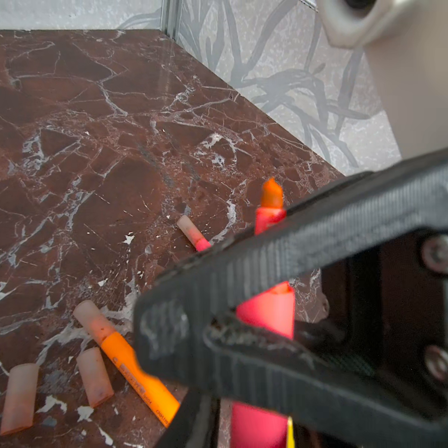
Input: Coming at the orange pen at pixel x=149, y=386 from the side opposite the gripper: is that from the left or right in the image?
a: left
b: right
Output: a: left
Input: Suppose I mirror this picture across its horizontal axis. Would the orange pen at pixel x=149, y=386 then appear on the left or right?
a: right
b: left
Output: b: left
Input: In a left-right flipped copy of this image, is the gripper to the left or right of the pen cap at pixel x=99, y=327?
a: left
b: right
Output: a: left
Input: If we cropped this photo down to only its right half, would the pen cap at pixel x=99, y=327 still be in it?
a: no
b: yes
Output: a: no
